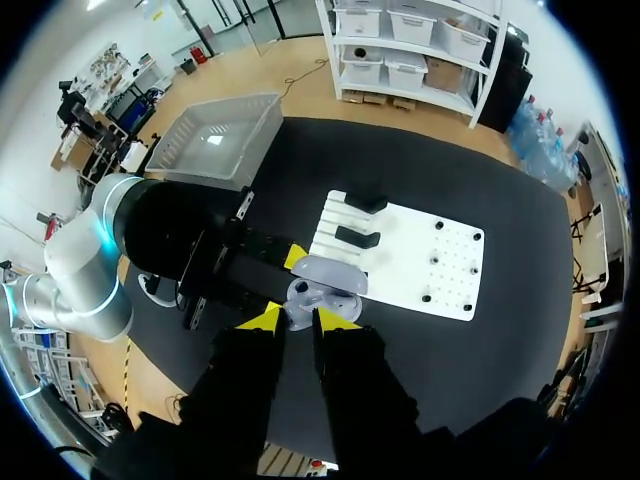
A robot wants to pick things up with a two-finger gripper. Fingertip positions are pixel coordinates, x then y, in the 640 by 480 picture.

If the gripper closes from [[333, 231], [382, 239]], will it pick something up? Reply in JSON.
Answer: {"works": true}

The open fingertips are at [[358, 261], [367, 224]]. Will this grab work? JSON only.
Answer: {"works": true}

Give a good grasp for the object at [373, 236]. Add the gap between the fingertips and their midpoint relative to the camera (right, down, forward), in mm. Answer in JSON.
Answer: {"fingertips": [[353, 253], [360, 228]], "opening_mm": 40, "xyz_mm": [76, 11, 318]}

